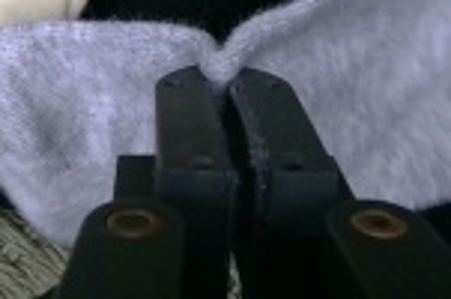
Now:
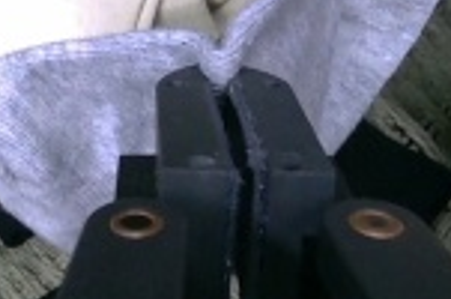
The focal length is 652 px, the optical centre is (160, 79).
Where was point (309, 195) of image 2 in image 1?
on the gripper
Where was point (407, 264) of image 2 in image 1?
on the gripper
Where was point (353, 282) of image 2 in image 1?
on the gripper
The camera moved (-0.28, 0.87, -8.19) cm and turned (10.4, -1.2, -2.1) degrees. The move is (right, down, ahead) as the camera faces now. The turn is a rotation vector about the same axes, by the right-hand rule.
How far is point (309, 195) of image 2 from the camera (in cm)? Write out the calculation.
In image 1: it moves with the camera, so can't triangulate
Depth ~ 7.8 cm
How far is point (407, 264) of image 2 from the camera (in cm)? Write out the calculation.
In image 1: it moves with the camera, so can't triangulate
Depth ~ 6.5 cm
